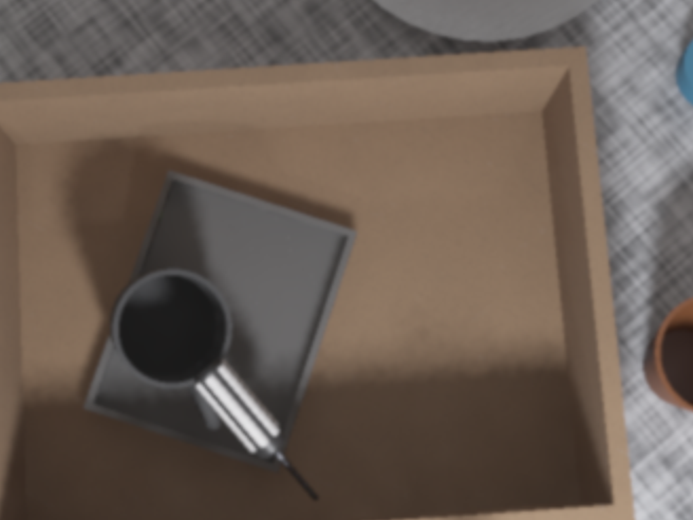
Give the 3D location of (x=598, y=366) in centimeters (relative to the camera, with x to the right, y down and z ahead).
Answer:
(15.6, 6.6, 91.0)

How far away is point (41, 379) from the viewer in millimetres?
1015

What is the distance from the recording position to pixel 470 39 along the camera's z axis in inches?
41.17

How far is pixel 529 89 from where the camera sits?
0.988m

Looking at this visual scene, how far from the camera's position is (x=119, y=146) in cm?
104.0

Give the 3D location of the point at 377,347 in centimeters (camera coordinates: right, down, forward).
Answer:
(2.1, 6.1, 102.3)

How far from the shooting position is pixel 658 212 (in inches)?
41.10

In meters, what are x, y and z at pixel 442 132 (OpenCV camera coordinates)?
(0.069, -0.091, 1.047)

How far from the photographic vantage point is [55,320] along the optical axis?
1.021 metres

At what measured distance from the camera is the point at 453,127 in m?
1.047

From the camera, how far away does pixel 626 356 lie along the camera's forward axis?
1.028m

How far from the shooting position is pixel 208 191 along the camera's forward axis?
1.027 metres

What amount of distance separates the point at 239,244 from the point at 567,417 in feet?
0.843
